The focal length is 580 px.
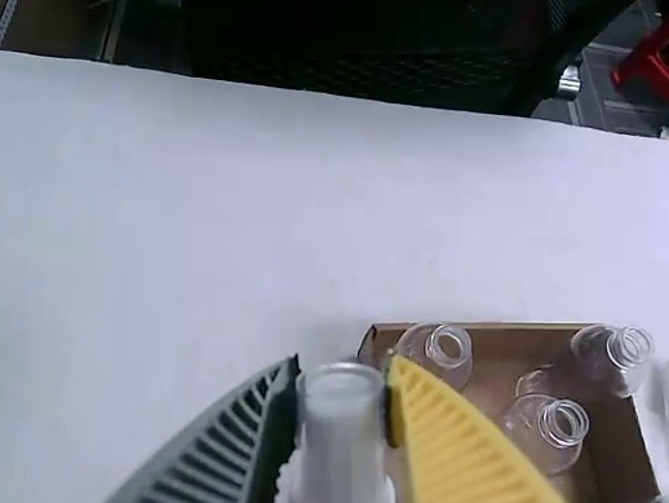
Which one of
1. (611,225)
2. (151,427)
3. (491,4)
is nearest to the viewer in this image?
(151,427)

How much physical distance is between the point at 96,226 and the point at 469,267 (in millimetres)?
261

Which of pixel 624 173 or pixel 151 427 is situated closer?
pixel 151 427

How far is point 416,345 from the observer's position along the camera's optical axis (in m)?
0.29

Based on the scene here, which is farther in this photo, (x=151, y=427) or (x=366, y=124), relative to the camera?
(x=366, y=124)

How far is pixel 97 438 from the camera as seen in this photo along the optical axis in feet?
1.09

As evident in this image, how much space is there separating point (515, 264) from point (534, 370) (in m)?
0.09

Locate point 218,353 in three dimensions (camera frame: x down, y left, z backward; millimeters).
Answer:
(64, 72, -366)

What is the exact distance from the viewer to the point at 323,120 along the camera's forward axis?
466 millimetres

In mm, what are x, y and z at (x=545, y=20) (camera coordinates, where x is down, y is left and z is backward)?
(-242, -221, -603)

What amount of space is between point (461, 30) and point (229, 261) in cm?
38.7

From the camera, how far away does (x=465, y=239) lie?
0.44 m

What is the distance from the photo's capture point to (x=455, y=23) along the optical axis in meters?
0.61

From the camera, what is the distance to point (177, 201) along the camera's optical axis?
0.41 m

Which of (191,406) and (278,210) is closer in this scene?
(191,406)

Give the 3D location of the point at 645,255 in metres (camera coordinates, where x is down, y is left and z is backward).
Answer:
(0.003, -0.251, -0.460)

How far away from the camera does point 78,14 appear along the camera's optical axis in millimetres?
1336

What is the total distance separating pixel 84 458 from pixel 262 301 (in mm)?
134

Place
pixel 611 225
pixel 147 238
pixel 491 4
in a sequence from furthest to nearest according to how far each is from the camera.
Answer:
pixel 491 4, pixel 611 225, pixel 147 238

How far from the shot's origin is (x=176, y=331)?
368 millimetres

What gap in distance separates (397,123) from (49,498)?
1.154ft

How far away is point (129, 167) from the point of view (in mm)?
417

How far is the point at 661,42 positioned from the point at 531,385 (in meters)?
1.63
